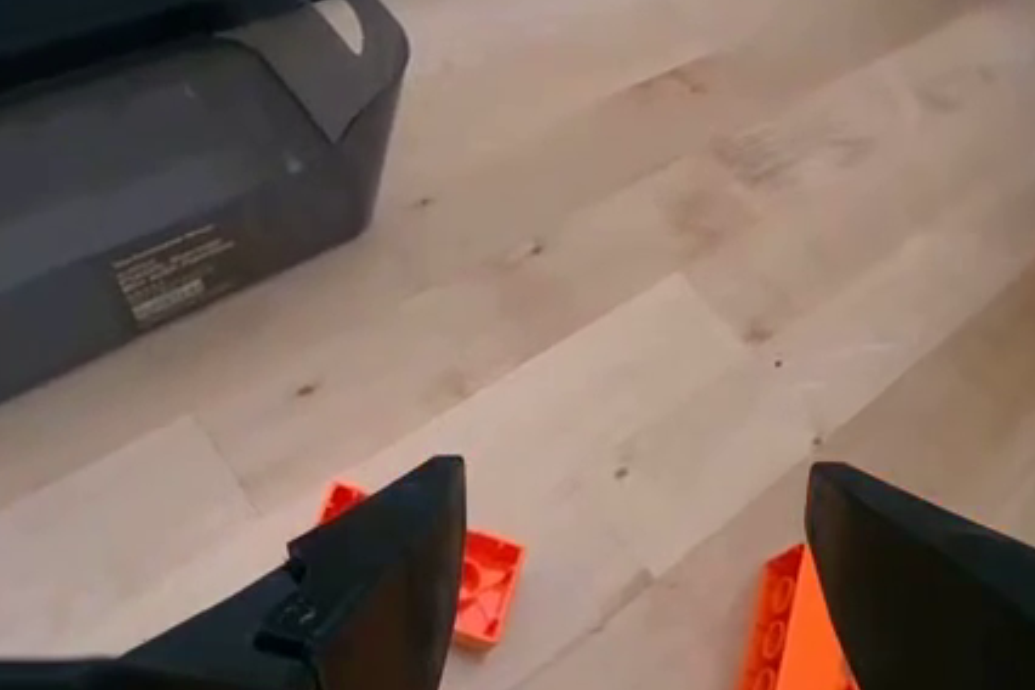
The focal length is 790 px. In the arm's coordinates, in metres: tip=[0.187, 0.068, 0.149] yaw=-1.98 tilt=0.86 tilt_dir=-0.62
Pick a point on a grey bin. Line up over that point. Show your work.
Grey bin: pixel (10, 229)
Spot straight below the gripper: (467, 664)
Offset right in the picture ≈ -0.179 m
Offset up in the picture ≈ 0.146 m
Picture right, in the arm's axes = (cos(yaw), sin(yaw)) = (cos(-1.98), sin(-1.98)) = (-0.398, -0.917)
Picture up, in the arm's axes = (-sin(yaw), cos(yaw)) = (0.917, -0.398)
Move = offset right × picture right + offset up × picture up = -0.179 × (-0.398, -0.917) + 0.146 × (0.917, -0.398) = (0.205, 0.106) m
New position = tip + move = (0.187, 0.068) + (0.205, 0.106) = (0.392, 0.174) m
Length of the move = √(0.205² + 0.106²) = 0.231 m
Already lined up (within 0.02 m)? 0.231 ≥ 0.02, so no
